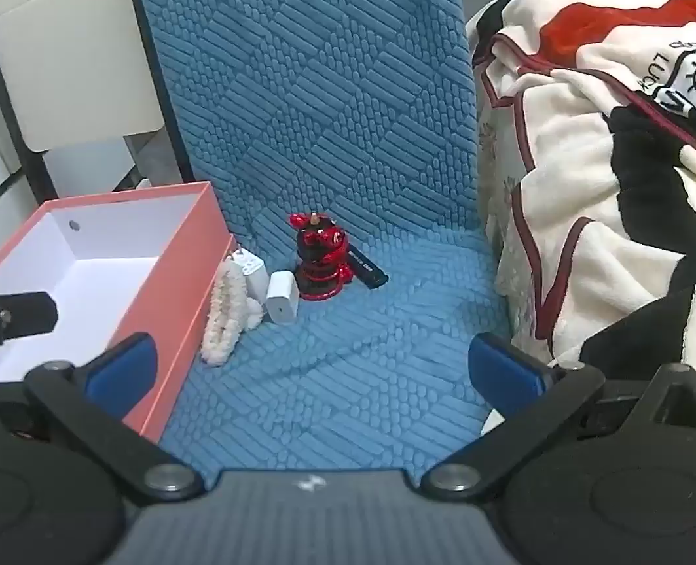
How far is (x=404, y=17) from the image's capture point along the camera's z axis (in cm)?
45.9

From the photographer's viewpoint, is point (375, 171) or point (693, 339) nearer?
point (693, 339)

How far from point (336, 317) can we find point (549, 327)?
26.5cm

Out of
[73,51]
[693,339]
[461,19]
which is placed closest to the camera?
[693,339]

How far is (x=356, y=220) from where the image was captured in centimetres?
61.6

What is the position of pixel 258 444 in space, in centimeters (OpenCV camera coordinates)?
(-8.1, 15.3, 43.3)

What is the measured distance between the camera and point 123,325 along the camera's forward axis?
41.5 centimetres

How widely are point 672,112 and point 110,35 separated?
657 millimetres

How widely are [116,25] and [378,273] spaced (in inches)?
18.11

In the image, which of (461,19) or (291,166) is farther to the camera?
(291,166)

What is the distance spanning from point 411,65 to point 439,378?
0.331 metres

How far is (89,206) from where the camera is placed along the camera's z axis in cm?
62.4

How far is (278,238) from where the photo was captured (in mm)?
631

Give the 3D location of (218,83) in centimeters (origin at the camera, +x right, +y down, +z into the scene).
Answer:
(-15.1, -23.2, 52.2)

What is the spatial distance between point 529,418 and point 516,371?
0.108ft

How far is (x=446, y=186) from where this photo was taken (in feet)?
1.890

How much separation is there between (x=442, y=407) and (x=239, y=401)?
199 millimetres

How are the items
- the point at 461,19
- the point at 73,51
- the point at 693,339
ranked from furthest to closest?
1. the point at 73,51
2. the point at 461,19
3. the point at 693,339

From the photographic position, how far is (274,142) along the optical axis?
22.25 inches

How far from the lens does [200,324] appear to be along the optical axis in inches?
21.37

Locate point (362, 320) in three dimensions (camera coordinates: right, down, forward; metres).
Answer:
(0.016, 0.042, 0.531)

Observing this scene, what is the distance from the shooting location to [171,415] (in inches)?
18.52

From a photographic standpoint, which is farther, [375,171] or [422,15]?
[375,171]
